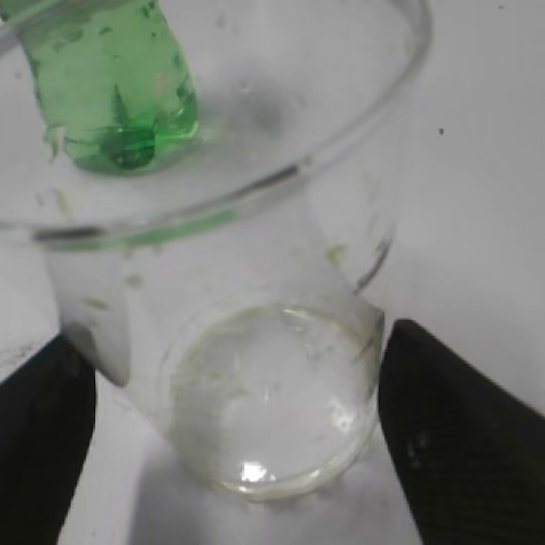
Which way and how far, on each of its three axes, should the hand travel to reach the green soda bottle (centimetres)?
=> 4.1 centimeters to the left / 4.1 centimeters up / 10.6 centimeters forward
